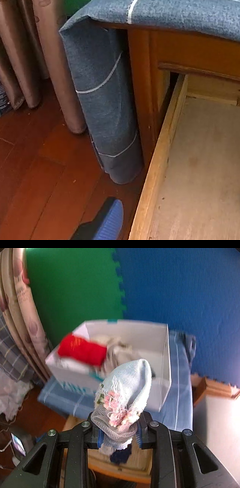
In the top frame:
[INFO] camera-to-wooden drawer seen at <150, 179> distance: 22.5 centimeters
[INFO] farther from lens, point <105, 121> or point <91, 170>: point <91, 170>
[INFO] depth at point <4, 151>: 70.0 centimeters
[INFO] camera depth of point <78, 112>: 61.4 centimeters
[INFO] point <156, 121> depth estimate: 29.8 centimeters
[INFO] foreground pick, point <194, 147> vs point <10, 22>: point <194, 147>
